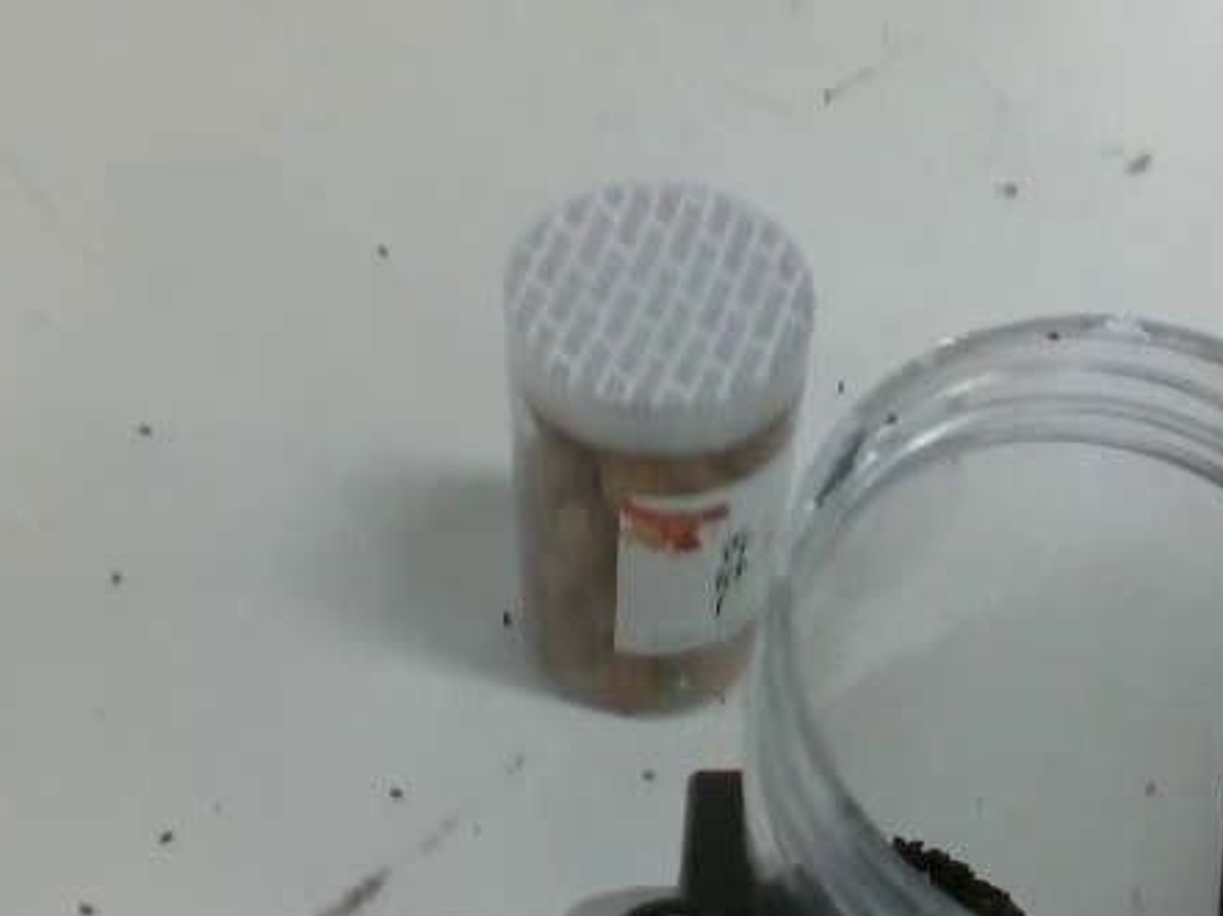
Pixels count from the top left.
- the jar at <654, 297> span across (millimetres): 59
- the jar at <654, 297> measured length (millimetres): 128
